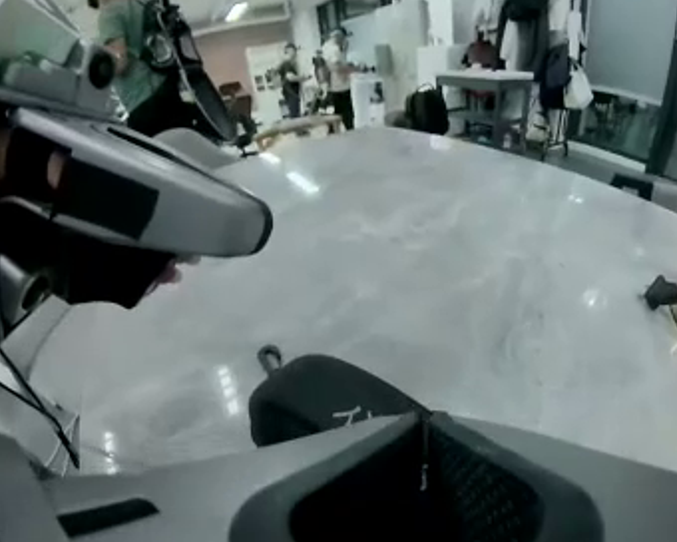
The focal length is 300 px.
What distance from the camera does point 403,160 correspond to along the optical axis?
51.5cm

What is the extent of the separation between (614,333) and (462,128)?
114.93 inches

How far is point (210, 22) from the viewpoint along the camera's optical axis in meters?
4.24

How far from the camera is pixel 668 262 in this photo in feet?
0.61

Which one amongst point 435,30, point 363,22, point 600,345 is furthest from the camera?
point 363,22

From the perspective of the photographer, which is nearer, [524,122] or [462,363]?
[462,363]

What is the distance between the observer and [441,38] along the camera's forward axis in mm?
2552

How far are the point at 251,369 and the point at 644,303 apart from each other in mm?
325

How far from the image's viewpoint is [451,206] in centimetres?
35.2

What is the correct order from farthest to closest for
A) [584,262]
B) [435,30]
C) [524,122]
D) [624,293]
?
[435,30], [524,122], [584,262], [624,293]

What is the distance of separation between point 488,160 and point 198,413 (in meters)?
0.53

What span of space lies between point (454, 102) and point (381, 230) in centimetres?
265.6

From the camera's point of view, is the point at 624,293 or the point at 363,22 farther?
the point at 363,22

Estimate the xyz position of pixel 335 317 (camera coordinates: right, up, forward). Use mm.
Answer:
(-3, -38, 248)

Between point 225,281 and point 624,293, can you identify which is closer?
point 624,293

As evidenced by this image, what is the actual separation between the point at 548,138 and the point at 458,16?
1.57 metres

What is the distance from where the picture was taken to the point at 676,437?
0.09 m

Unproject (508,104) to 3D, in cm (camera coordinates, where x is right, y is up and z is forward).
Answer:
(121.7, 129.3, 184.5)

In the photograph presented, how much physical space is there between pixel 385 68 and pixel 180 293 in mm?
4020

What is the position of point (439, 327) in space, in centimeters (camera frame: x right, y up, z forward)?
(7.3, -4.3, 21.2)

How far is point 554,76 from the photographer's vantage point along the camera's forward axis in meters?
1.68

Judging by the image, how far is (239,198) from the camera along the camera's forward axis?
12.0 cm

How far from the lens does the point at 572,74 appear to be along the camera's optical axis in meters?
1.57
